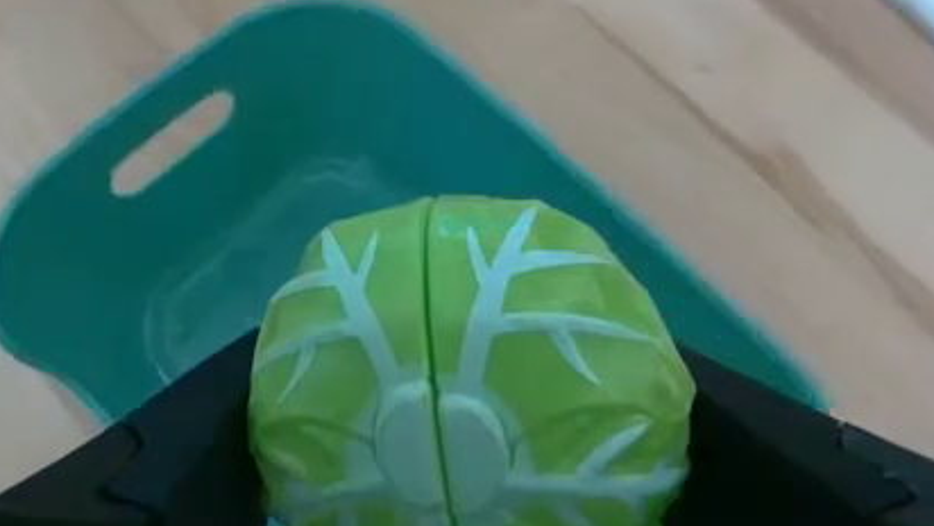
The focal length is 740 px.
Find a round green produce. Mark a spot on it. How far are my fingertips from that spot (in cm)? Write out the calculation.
Where the fingertips would meet: pixel (468, 371), depth: about 11.0 cm
Round green produce: pixel (472, 395), depth: about 7.5 cm
Forward = object depth - fingertip depth = 7.5 - 11.0 = -3.5 cm
Right of the fingertips: about -0.3 cm
Down from the fingertips: about -0.4 cm
Total distance = sqrt(forward^2 + right^2 + down^2) = sqrt((-3.5)^2 + (-0.3)^2 + (-0.4)^2) = 3.5 cm
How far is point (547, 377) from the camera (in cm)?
7.4
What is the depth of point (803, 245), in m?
0.205
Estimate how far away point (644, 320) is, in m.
0.081
